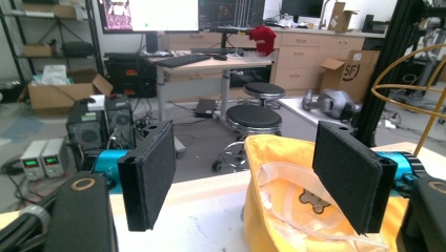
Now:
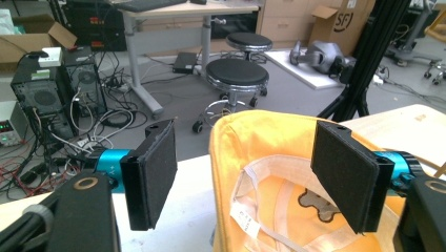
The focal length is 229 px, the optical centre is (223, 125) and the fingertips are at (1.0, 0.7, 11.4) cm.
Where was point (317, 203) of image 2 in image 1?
[312, 199]
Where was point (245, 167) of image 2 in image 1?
[262, 165]
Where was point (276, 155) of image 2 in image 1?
[281, 162]
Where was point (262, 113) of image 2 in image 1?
[272, 136]
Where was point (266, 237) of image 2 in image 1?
[276, 220]
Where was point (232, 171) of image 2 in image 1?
[256, 165]
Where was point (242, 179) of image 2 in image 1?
[260, 173]
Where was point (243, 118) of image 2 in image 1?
[261, 137]
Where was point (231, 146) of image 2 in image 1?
[255, 151]
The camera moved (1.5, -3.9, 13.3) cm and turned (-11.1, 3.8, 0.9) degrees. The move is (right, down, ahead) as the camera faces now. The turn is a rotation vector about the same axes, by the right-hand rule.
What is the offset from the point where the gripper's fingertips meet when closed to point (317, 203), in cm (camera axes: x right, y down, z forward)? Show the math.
Match in image 1: (312, 199)
Lens distortion: small
Without the rotation = (312, 199) rotated by (11.1, -3.8, -0.9) degrees = (292, 150)
Shift in y = 150 - 203 = -53 px
Pixels from centre = 150 - 125 = 25 px
Depth = (focal length * move down - pixels from centre * move ahead) / shift = (229 * (-3.9) - 25 * 13.3) / (-53) = (-893.1 - 332.5) / (-53) = -1225.6 / (-53) = 23.1 cm
Right of the camera = (x - centre x) * depth / focal length = (317 - 223) * 23.1 / 229 = 9.5 cm
Down from the camera = (y - centre y) * depth / focal length = (203 - 125) * 23.1 / 229 = 7.9 cm
From the fingertips = (right, down, depth) - fingertips = (9.5, 7.9, 23.1) - (1.0, 0.7, 11.4) = (8.5, 7.2, 11.7) cm
Would the fingertips close on that exact spot? no
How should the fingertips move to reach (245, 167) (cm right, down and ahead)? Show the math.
Match in image 1: (262, 165)
Lens distortion: small
Without the rotation = (262, 165) rotated by (11.1, -3.8, -0.9) degrees = (246, 120)
Shift in y = 120 - 167 = -47 px
Pixels from centre = 120 - 125 = -5 px
Depth = (focal length * move down - pixels from centre * move ahead) / shift = (229 * (-3.9) - (-5) * 13.3) / (-47) = (-893.1 - (-66.5)) / (-47) = -826.6 / (-47) = 17.6 cm
Right of the camera = (x - centre x) * depth / focal length = (245 - 223) * 17.6 / 229 = 1.7 cm
Down from the camera = (y - centre y) * depth / focal length = (167 - 125) * 17.6 / 229 = 3.2 cm
From the fingertips = (right, down, depth) - fingertips = (1.7, 3.2, 17.6) - (1.0, 0.7, 11.4) = (0.7, 2.5, 6.2) cm
Would the fingertips close on that exact spot? no
